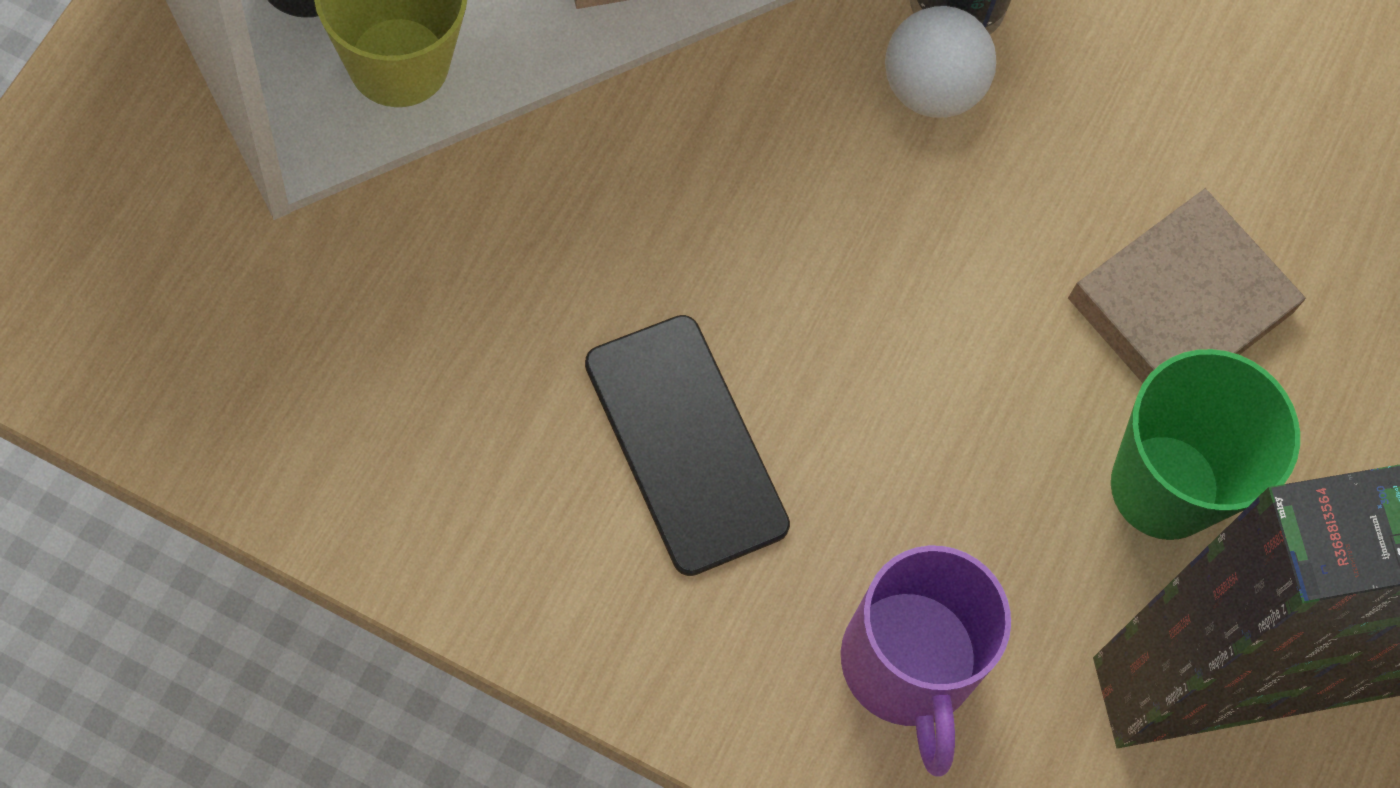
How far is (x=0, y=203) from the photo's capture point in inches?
50.79

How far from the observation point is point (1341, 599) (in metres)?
0.942

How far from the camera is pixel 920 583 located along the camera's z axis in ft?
4.014

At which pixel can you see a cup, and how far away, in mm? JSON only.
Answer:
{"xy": [1202, 443], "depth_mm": 1281}

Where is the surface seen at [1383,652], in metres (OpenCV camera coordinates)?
(0.339, 0.128, 1.095)

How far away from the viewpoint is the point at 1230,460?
4.144 ft

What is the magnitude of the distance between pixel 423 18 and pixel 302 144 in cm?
10.7

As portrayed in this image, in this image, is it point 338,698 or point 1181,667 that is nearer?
point 1181,667

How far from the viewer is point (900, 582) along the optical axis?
1218 millimetres

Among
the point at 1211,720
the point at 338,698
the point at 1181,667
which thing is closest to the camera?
the point at 1181,667

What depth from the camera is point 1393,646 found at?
1084 mm

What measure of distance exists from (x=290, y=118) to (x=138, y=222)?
108 millimetres

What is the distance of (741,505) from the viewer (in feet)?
4.105

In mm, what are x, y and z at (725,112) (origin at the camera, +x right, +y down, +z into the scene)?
(16, -172, 1347)

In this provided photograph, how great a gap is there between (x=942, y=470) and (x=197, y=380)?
1.414 ft

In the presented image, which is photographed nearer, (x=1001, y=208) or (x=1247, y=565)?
(x=1247, y=565)

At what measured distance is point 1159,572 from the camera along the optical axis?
1265 mm

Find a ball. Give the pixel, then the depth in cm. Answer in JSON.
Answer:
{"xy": [940, 62], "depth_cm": 129.9}

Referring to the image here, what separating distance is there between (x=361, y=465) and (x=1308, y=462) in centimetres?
55.1
